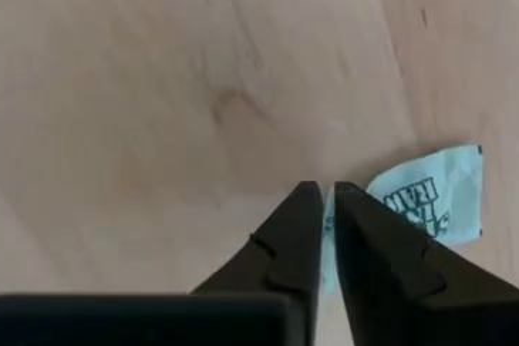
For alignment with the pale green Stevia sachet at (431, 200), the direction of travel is right.
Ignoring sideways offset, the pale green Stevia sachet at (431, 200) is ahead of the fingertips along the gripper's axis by 0.9 cm.
